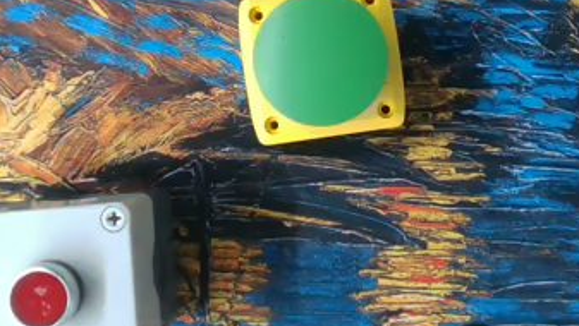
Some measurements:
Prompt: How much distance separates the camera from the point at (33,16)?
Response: 43.6 centimetres.

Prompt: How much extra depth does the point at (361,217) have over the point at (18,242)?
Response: The point at (361,217) sits 6.8 centimetres further back.

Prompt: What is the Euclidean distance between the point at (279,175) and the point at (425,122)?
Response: 8.5 centimetres or so.

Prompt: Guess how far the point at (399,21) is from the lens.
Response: 42.0 centimetres or so.

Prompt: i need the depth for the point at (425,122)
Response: Estimated at 41.9 centimetres.

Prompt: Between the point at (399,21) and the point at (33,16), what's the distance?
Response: Roughly 20.0 centimetres.

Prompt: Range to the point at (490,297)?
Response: I'd say 42.2 centimetres.

